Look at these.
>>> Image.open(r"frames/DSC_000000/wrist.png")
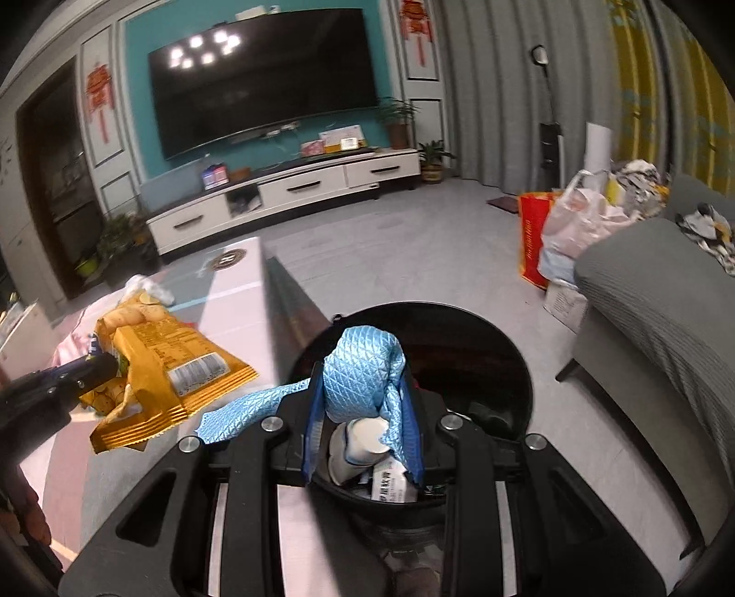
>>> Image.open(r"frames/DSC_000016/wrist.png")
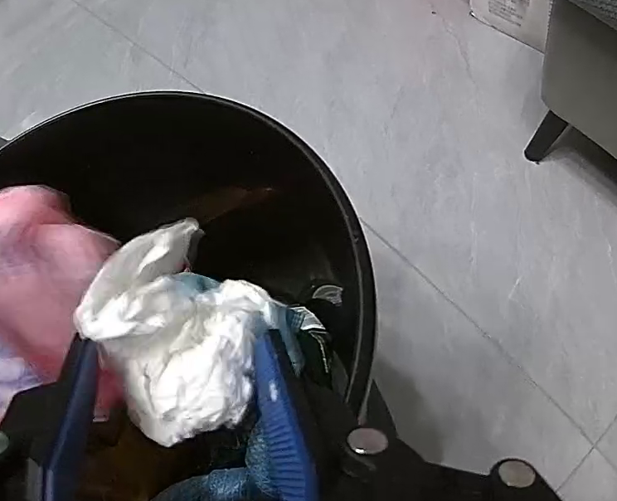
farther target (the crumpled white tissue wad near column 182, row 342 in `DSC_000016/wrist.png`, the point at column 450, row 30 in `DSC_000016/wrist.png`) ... The point at column 450, row 30 in `DSC_000016/wrist.png`
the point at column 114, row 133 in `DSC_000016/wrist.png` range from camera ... 22cm
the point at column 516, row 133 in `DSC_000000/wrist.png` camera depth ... 158cm
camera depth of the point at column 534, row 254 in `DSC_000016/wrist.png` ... 59cm
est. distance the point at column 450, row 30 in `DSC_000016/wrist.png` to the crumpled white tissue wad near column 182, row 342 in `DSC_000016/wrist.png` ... 84cm
